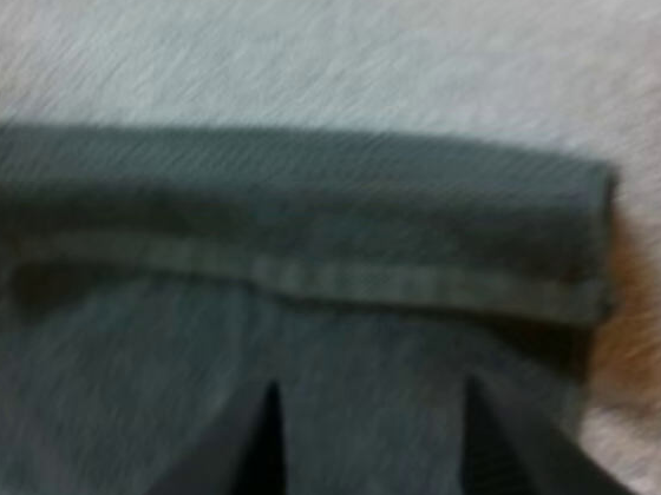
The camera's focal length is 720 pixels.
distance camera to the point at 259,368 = 31 centimeters
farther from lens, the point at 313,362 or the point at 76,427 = the point at 76,427
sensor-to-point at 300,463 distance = 32 centimeters
